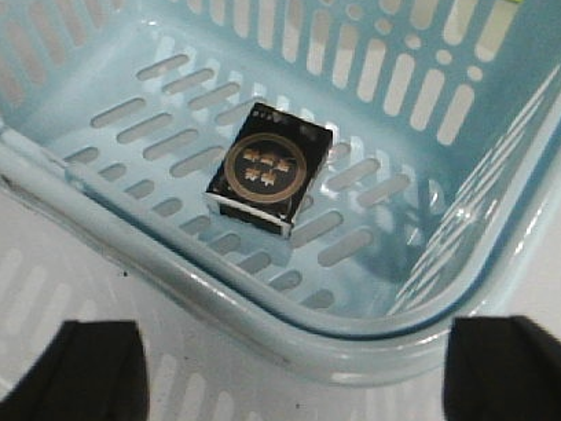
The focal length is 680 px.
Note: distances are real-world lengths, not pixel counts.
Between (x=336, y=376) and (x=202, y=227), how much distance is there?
22.4 cm

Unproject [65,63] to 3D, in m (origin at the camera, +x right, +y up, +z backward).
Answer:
(-0.140, 0.095, -0.438)

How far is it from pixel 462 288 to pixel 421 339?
2.2 centimetres

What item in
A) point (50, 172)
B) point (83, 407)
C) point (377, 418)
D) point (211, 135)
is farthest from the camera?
point (211, 135)

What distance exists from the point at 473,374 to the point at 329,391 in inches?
11.29

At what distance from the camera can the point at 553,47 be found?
0.990ft

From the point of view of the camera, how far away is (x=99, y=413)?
0.296ft

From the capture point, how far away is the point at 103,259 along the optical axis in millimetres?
408

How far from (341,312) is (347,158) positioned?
0.104 m

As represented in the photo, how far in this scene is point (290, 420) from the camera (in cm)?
37.1

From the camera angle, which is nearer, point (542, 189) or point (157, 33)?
point (542, 189)

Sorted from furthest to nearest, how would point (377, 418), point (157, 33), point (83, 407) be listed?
point (157, 33) > point (377, 418) > point (83, 407)

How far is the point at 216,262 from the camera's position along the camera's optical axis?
20.7cm

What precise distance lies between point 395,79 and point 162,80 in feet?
0.526

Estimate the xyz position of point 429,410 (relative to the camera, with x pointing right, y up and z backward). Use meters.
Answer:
(0.081, -0.109, -0.375)

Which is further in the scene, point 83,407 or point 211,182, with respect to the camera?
point 211,182

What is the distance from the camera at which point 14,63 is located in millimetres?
399

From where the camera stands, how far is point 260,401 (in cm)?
37.4

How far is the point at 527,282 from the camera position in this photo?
410mm

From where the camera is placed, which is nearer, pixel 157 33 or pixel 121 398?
pixel 121 398

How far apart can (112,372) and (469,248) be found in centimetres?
14.7

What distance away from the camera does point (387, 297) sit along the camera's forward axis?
0.394 meters

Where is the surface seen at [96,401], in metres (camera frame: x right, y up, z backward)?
(-0.025, -0.026, -0.093)
